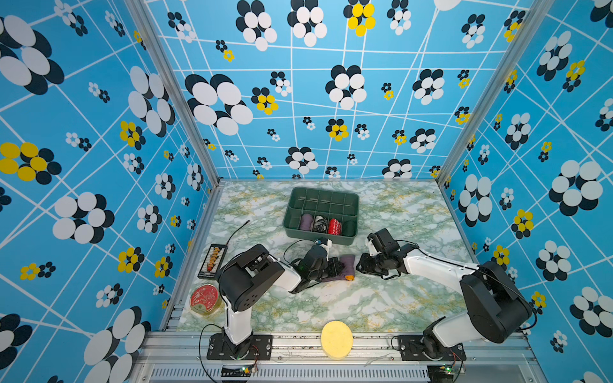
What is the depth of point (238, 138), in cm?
107.4
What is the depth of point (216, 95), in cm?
92.5
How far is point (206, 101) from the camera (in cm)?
93.5
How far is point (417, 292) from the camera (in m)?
0.862
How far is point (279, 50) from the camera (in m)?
0.808
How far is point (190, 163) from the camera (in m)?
1.043
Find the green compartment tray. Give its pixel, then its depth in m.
(332, 214), 1.008 m
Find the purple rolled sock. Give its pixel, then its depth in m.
(306, 219), 0.998 m
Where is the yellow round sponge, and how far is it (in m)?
(337, 339), 0.737 m
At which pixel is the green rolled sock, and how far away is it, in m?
(348, 225), 0.987 m
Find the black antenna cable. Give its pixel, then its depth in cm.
(247, 221), 106.7 cm
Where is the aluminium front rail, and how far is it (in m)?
(182, 357), 0.736 m
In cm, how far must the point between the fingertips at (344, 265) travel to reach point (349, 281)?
6.4
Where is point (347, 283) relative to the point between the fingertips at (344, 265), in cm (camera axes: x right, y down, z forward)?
0.9, 5.9, -3.3
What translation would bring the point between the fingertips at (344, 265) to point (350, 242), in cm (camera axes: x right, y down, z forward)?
3.6, -7.6, 7.1
